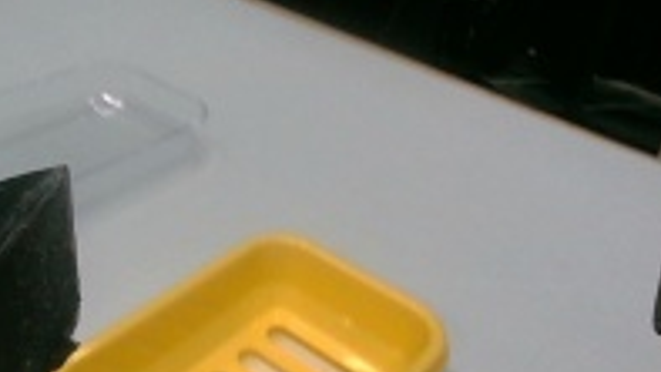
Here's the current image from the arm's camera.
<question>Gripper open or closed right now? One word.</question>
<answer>Open</answer>
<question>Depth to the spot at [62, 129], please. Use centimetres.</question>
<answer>42 centimeters</answer>
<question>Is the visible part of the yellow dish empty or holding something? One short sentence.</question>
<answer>The visible part of the yellow dish is empty.</answer>
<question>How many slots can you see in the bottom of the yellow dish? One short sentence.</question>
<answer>Two slots are visible.</answer>
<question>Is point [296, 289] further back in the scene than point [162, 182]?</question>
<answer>no</answer>
